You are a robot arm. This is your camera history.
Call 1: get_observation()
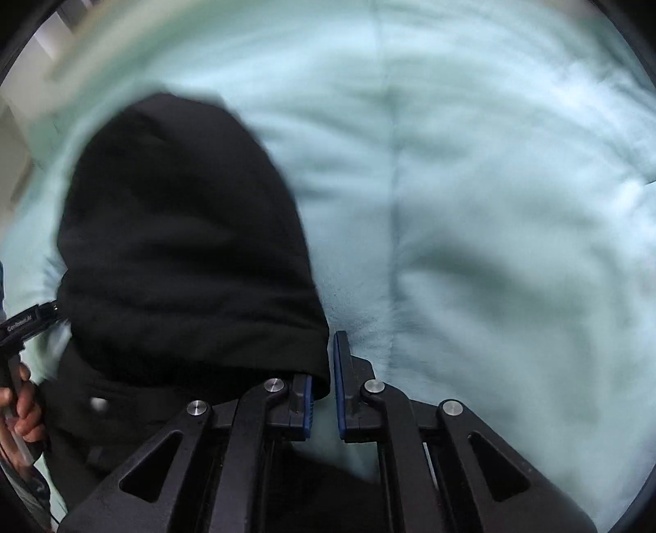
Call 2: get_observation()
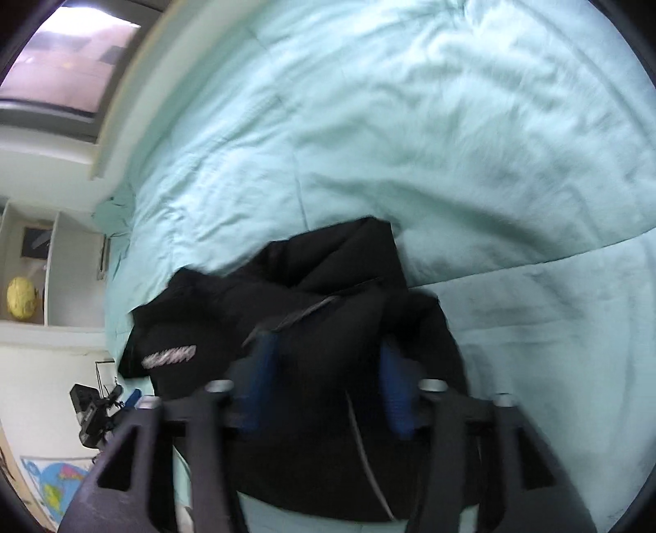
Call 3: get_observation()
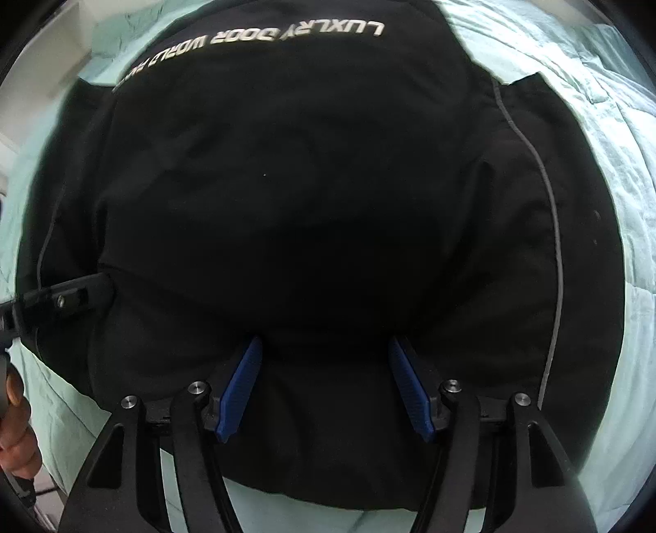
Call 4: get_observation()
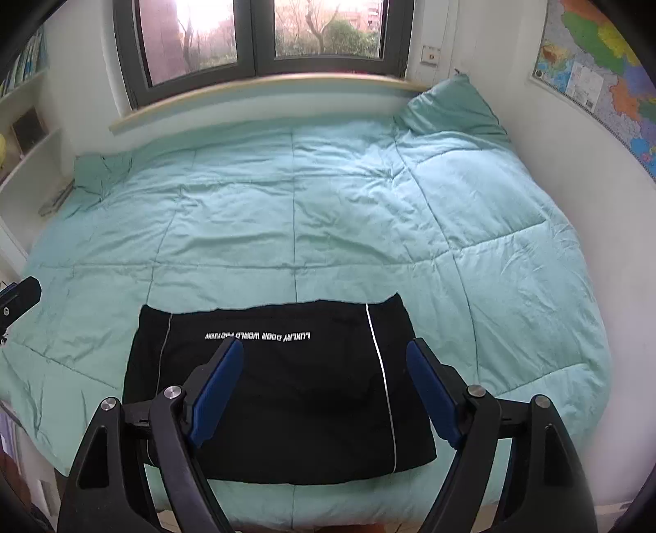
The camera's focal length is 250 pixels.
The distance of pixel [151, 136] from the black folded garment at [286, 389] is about 1.06 metres.
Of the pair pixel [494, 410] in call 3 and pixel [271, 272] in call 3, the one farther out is pixel [271, 272] in call 3.
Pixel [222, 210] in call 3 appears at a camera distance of 0.12 metres.
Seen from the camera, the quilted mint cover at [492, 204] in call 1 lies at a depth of 0.13 metres.
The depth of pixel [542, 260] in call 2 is 0.14 metres.
